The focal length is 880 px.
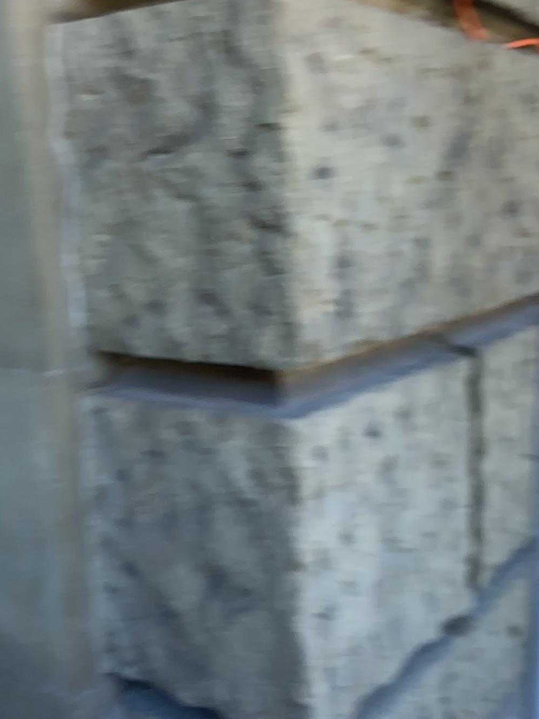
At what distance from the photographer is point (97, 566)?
1.33 metres

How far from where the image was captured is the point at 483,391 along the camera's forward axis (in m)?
1.52

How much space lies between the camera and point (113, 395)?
1277 mm

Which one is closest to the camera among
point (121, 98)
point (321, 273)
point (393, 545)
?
point (321, 273)

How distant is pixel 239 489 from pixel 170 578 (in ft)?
0.71

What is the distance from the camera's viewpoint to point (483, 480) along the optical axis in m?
1.56

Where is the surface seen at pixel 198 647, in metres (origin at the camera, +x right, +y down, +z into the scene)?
(-0.10, 0.41, 1.25)

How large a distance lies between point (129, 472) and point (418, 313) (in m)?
0.48

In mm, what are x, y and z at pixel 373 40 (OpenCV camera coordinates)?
(136, -415, 1147)

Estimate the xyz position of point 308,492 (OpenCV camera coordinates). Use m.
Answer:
(0.05, 0.17, 1.11)

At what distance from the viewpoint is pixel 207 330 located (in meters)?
1.12

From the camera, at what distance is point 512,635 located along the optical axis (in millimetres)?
1796

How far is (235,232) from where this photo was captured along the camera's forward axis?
3.52ft

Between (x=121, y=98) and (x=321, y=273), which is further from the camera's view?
(x=121, y=98)

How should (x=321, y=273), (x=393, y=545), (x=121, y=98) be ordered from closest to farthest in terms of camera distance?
(x=321, y=273), (x=121, y=98), (x=393, y=545)

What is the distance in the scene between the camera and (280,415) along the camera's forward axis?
3.62ft

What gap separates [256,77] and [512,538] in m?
1.10

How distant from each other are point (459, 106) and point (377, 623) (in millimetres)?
797

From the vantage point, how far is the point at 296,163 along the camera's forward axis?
1.02m

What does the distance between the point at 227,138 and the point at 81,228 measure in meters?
0.29

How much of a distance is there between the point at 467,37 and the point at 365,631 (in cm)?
94

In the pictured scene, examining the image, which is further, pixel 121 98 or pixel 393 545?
pixel 393 545

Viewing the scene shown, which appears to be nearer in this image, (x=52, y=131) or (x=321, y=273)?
(x=321, y=273)
